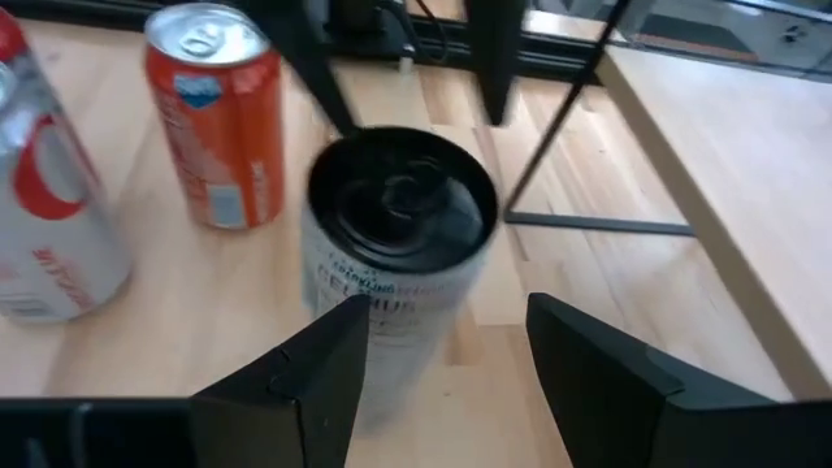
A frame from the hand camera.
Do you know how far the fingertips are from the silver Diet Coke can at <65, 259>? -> 19.1cm
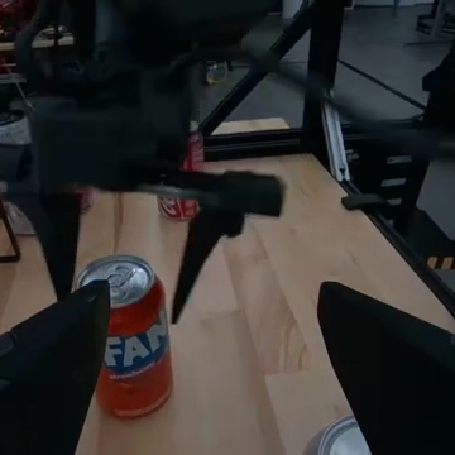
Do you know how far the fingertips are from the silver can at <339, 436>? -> 11.9cm
